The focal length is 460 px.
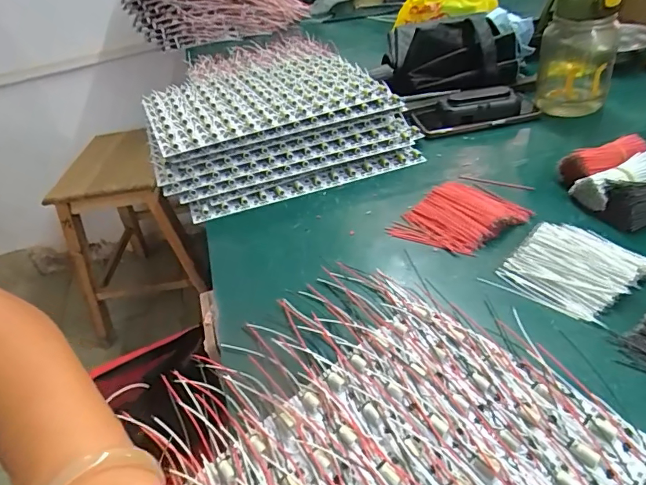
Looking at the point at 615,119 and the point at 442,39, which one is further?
the point at 442,39

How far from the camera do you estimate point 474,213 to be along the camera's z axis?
447 mm

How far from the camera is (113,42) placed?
1.210 meters

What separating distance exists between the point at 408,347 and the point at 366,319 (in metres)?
0.046

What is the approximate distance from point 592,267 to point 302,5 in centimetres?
108.8

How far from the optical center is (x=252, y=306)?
1.292ft

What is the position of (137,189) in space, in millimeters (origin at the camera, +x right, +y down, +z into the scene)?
(-436, -123, 1083)

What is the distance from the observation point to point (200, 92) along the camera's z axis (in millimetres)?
668

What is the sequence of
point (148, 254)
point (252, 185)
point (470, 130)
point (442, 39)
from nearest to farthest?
point (252, 185) → point (470, 130) → point (442, 39) → point (148, 254)

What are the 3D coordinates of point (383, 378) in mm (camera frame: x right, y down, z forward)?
(42, 94, 319)

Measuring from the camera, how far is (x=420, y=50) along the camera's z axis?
2.245 feet

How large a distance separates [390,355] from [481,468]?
93 millimetres

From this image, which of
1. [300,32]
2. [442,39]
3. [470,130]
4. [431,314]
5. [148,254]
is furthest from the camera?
[148,254]

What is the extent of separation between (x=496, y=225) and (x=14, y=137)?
5.045ft

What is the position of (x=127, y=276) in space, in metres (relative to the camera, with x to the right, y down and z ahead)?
(-0.732, 0.127, 1.727)

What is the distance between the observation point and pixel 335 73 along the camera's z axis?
658 millimetres

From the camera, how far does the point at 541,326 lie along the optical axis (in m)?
0.349

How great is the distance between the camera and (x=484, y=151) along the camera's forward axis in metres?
0.602

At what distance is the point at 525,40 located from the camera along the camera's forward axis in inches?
27.69

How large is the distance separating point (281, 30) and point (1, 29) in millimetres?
820

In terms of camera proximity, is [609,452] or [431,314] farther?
[431,314]

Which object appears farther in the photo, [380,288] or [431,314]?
[380,288]

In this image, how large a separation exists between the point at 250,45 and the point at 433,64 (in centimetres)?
51.0
